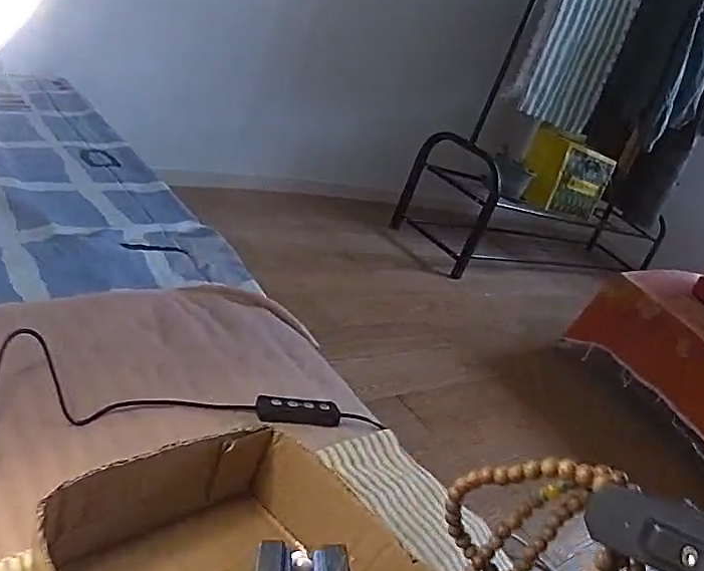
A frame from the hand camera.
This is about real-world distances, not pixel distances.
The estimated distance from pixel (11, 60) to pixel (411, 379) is 1.2 m.
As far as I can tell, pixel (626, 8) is 1.9 m from the camera.
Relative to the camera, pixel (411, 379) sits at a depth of 1.3 m.
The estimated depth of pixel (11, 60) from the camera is 1.3 m.
